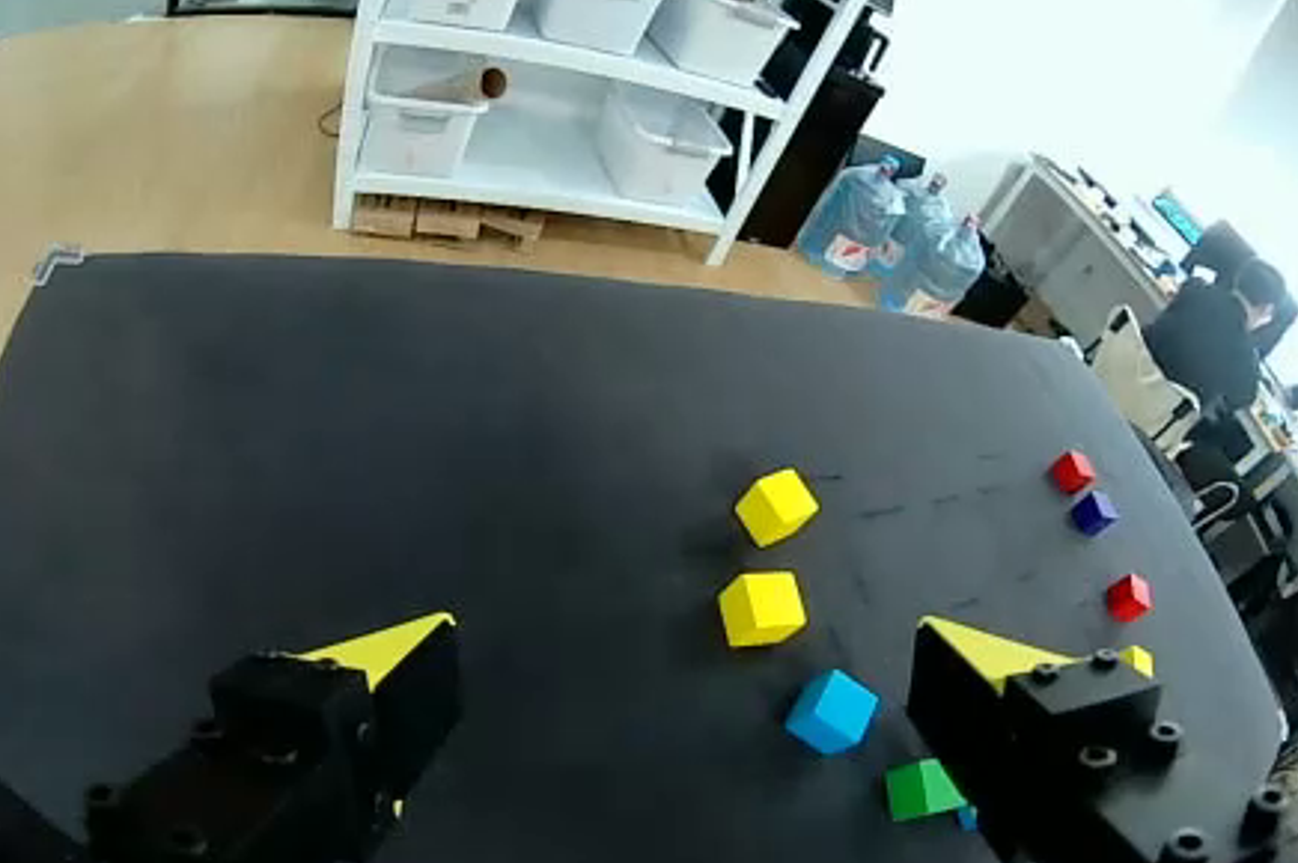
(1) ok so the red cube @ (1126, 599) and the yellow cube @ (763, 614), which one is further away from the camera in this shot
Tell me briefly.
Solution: The red cube, I'd say.
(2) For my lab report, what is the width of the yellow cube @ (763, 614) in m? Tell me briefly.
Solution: Somewhere near 0.038 m.
